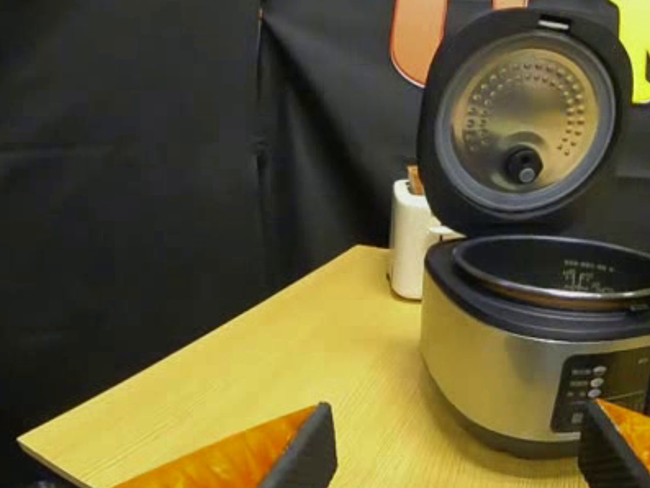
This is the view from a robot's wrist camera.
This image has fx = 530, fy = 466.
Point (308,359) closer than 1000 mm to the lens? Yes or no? Yes.
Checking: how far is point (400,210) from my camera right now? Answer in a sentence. That's 719 mm.
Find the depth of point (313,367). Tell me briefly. Roughly 533 mm from the viewpoint.
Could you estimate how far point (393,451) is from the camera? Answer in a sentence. It's 387 mm away.
